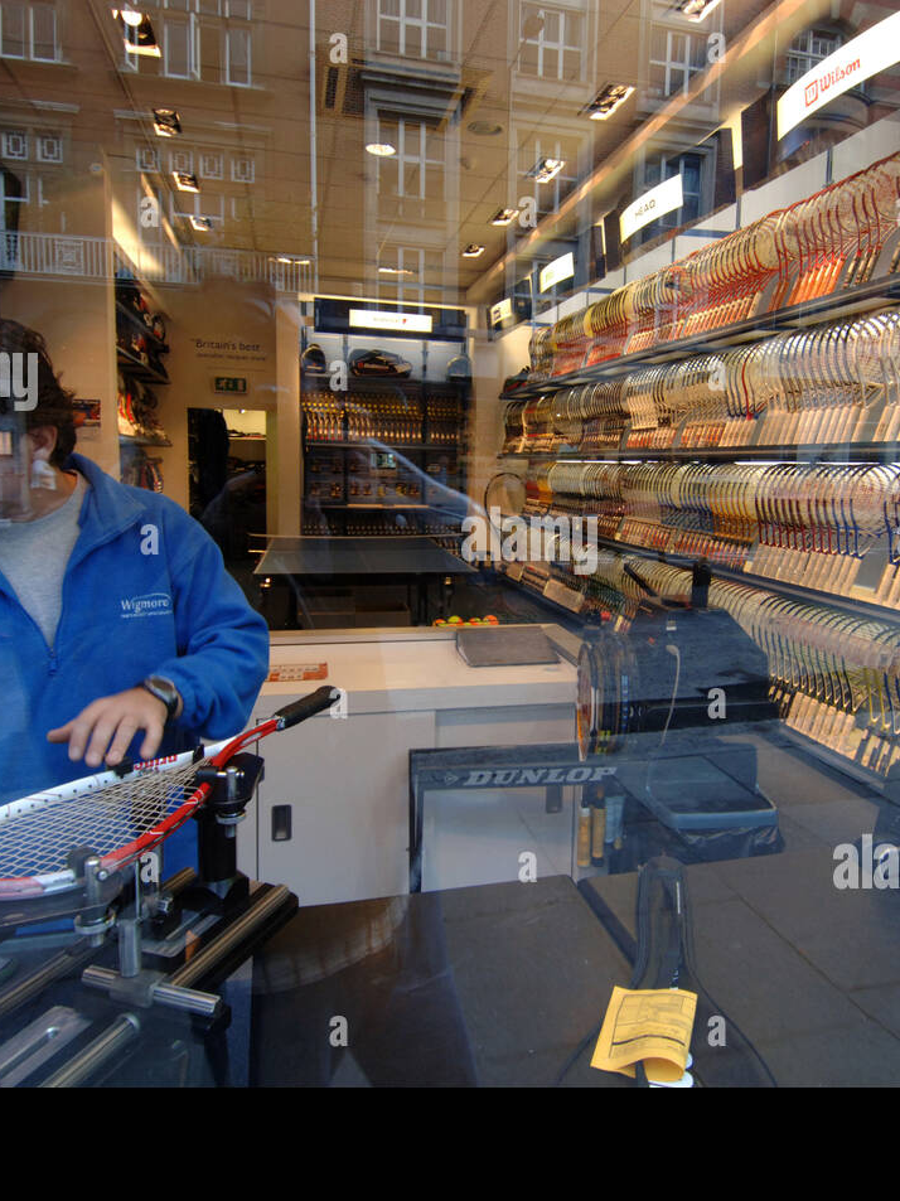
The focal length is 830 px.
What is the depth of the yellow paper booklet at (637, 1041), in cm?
85.0
